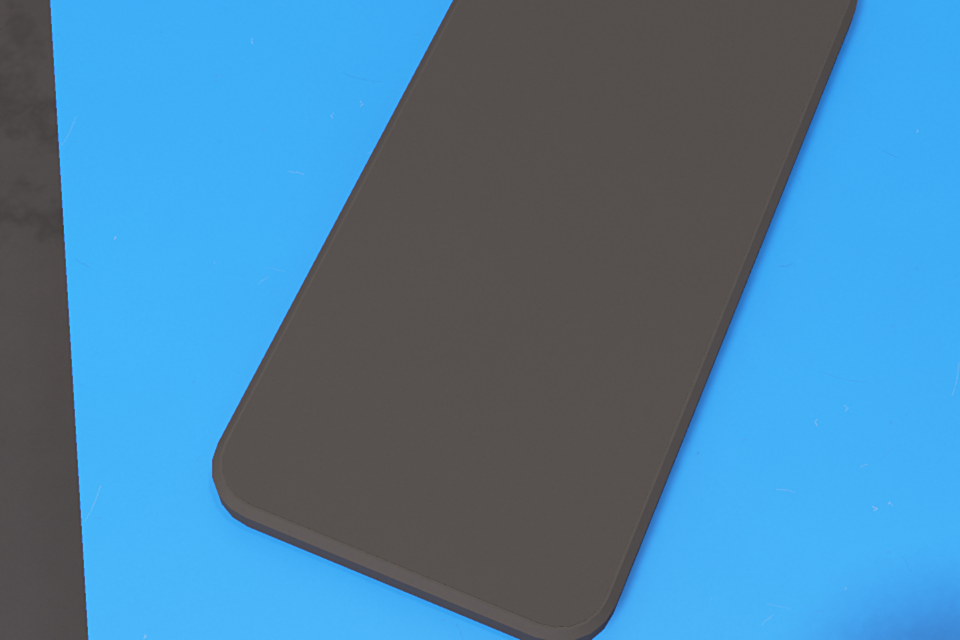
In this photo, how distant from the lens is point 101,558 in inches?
11.94

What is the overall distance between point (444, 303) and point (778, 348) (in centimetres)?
6.2

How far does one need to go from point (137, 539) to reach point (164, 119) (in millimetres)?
87

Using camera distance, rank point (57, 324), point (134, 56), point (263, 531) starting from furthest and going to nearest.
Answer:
point (57, 324), point (134, 56), point (263, 531)

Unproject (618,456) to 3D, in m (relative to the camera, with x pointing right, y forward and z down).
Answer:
(0.024, 0.303, 0.024)

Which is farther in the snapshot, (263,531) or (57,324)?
(57,324)

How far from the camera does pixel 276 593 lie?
11.84 inches

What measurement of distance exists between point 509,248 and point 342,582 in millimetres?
68

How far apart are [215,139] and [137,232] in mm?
25

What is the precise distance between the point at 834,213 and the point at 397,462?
0.099 m

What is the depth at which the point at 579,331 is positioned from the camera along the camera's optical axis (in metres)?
0.314

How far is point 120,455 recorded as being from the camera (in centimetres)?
31.2

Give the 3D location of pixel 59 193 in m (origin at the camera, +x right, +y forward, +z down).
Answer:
(-0.206, 0.857, -0.062)

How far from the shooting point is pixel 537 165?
330 millimetres

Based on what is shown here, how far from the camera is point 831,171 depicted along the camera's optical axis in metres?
0.339

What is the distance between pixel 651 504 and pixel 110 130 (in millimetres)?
130

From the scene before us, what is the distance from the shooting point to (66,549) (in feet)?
2.543

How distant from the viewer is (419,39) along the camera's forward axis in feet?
1.156

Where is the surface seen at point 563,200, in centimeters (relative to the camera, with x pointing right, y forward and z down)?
(1.6, 32.6, -2.2)

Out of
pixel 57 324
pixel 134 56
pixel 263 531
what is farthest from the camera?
pixel 57 324

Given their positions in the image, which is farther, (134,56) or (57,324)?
(57,324)

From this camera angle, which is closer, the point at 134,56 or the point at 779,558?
the point at 779,558

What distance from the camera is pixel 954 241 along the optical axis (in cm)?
33.2
